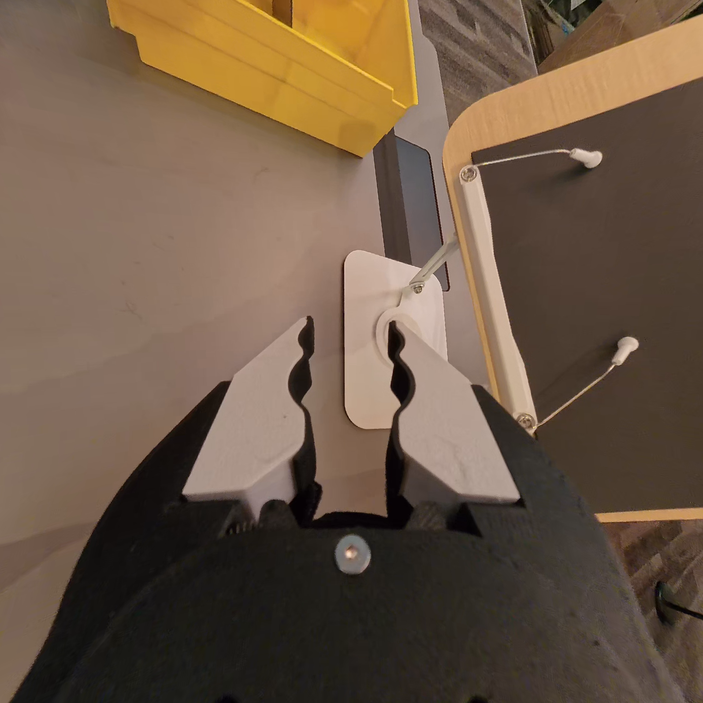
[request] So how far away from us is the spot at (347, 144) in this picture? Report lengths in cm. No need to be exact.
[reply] 40 centimeters
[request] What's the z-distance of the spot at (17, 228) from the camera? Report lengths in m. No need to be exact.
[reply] 0.23 meters
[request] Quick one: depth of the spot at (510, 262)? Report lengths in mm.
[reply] 230 millimeters
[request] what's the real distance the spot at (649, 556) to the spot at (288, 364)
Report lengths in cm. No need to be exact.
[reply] 309 centimeters
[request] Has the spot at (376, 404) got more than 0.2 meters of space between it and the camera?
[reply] yes
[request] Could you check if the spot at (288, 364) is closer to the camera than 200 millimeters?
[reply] yes
